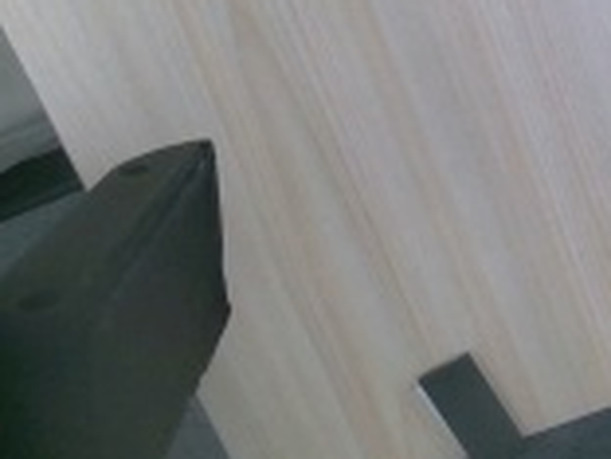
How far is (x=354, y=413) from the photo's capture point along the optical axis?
30.9cm

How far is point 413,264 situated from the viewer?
0.28 meters

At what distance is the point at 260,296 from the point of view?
297 mm

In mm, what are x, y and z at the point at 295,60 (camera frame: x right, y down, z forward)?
(-2, -53, 266)

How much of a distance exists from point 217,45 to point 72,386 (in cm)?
20.6

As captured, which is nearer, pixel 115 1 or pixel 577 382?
pixel 115 1

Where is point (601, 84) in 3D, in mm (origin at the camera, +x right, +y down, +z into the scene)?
(93, -45, 255)

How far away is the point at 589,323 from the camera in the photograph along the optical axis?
0.28 m

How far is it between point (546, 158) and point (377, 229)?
60 mm

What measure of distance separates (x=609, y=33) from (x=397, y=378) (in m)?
0.14

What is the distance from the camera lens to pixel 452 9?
25.3 centimetres

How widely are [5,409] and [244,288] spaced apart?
222 mm

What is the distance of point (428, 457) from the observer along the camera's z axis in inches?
12.23

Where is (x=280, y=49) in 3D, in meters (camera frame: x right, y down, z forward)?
(-0.007, -0.056, 0.265)

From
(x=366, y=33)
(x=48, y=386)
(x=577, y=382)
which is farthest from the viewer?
(x=577, y=382)

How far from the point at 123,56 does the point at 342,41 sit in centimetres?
6.8

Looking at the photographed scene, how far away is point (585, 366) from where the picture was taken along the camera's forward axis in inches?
11.45

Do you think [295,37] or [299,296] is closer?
[295,37]

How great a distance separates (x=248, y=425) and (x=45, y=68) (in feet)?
0.46

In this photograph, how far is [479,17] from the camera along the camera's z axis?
25.3cm

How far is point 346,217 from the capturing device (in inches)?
11.13

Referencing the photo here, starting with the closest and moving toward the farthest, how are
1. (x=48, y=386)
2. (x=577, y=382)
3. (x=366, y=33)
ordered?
1. (x=48, y=386)
2. (x=366, y=33)
3. (x=577, y=382)
